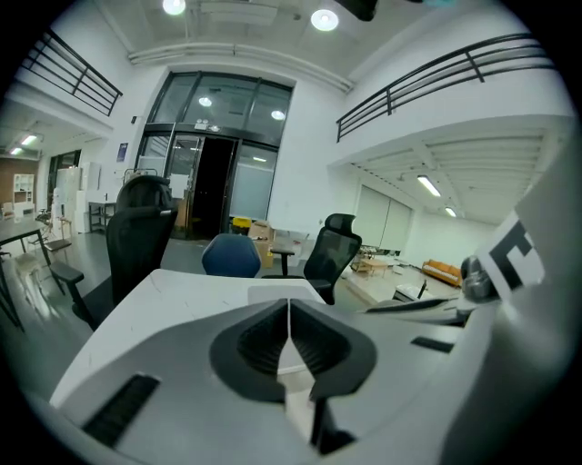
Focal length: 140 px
The surface at x=401, y=251 appears at a camera distance of 16.3 feet.
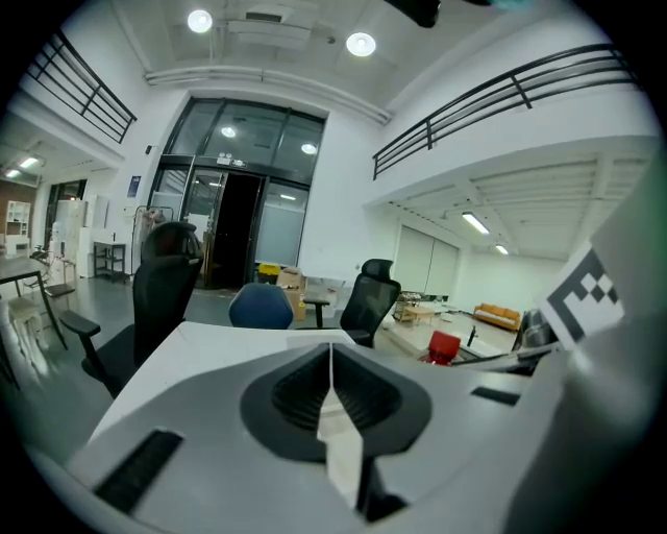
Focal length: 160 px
The surface at x=245, y=154 appears at a camera distance of 8.6 feet.
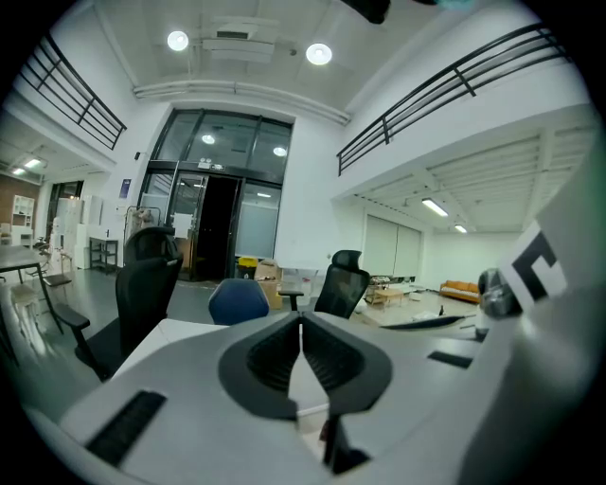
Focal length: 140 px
The surface at x=345, y=314 appears at a camera distance of 3.1 feet.
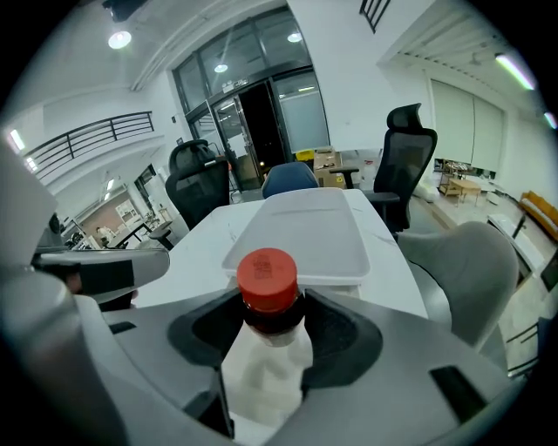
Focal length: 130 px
The surface at x=190, y=240 appears at a camera distance of 1.5 feet.
